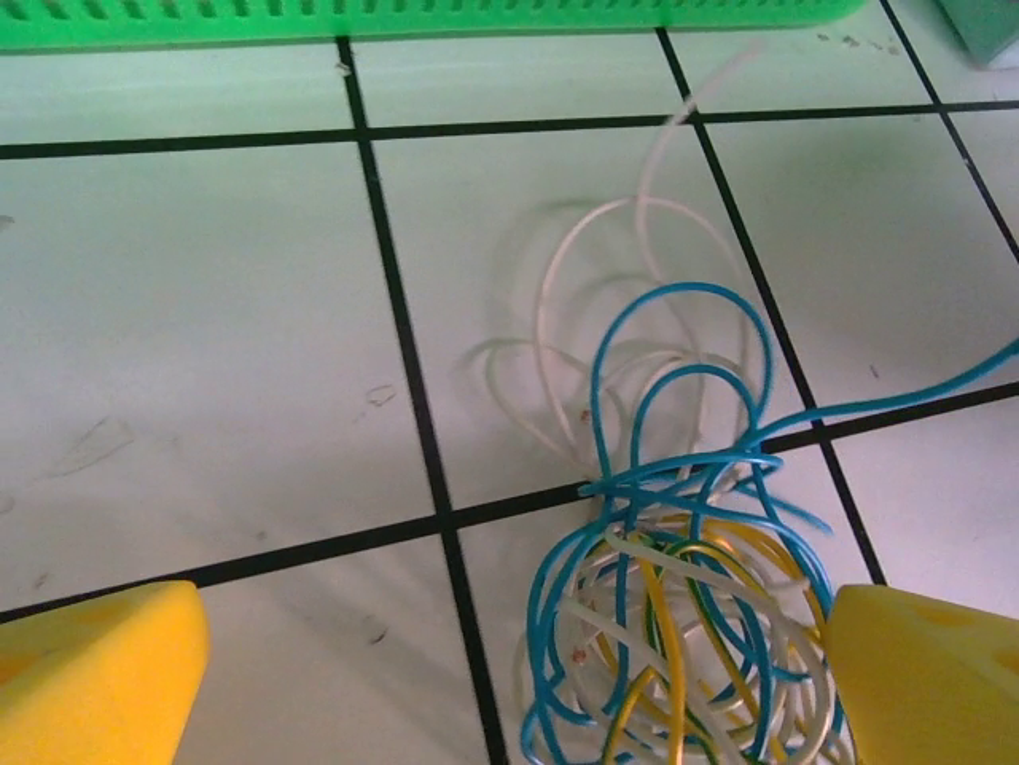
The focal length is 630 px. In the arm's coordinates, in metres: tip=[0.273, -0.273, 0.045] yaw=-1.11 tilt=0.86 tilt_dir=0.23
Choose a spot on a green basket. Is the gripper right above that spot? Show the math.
Green basket: pixel (34, 24)
Going straight down, the gripper lands at: (467, 618)
Gap right in the image ≈ -0.101 m
Gap up in the image ≈ 0.119 m
Image right, in the arm's axes = (cos(yaw), sin(yaw)) = (cos(-1.11), sin(-1.11)) = (0.445, -0.896)
Image up, in the arm's axes = (-sin(yaw), cos(yaw)) = (0.896, 0.445)
Move = gap right * image right + gap up * image up = -0.101 * (0.445, -0.896) + 0.119 * (0.896, 0.445) = (0.062, 0.143) m
Goal = tip + move = (0.273, -0.273) + (0.062, 0.143) = (0.335, -0.130) m
Distance to move = sqrt(0.062^2 + 0.143^2) = 0.156 m
Lined up (within 0.02 m)? 0.156 >= 0.02, so no
